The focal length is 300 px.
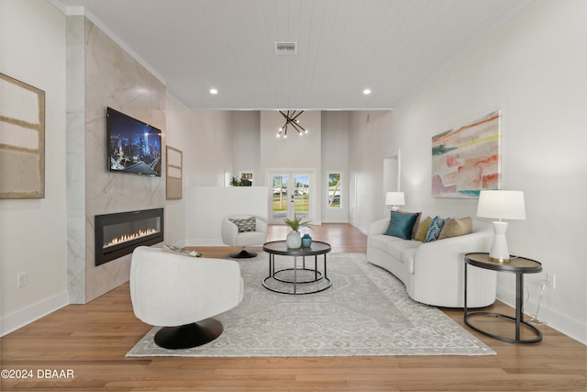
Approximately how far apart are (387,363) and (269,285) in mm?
1931

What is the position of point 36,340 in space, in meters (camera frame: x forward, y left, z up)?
(2.37, 2.04, -1.14)

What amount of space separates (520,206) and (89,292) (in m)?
4.25

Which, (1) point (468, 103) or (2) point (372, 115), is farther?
(2) point (372, 115)

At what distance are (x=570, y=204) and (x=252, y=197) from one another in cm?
531

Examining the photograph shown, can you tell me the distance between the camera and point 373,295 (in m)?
3.43

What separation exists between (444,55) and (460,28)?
70 centimetres

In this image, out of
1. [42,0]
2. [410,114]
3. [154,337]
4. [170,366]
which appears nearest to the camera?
[170,366]

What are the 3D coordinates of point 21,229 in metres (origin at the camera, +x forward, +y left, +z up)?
(2.58, 2.34, -0.28)

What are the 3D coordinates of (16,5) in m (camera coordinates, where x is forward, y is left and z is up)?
(2.56, 2.37, 1.63)

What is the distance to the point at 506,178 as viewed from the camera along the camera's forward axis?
3.20 m

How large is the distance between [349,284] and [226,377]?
224 cm

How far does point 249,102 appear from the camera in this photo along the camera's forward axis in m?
6.04

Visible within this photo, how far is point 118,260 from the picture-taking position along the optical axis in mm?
3754

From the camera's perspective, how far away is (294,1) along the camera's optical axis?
293 centimetres

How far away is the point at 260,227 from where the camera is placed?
19.1 feet

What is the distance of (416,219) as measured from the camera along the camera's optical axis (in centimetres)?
469

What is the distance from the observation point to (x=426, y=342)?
234 cm

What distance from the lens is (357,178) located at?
1002cm

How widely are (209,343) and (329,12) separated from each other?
3.30 m

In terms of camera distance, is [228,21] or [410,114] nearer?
[228,21]

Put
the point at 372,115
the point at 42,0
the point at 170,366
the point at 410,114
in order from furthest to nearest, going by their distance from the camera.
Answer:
the point at 372,115 > the point at 410,114 > the point at 42,0 > the point at 170,366

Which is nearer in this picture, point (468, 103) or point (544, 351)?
point (544, 351)
